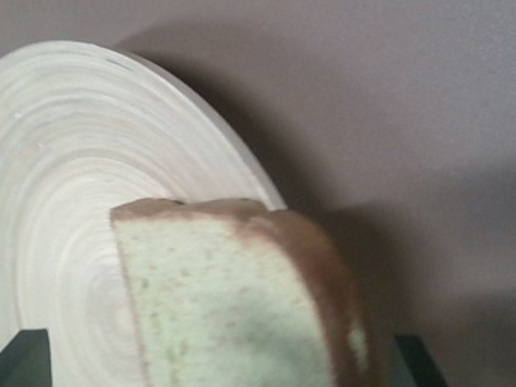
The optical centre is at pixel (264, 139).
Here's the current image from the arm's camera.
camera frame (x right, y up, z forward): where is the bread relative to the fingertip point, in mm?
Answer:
(9, -18, 44)
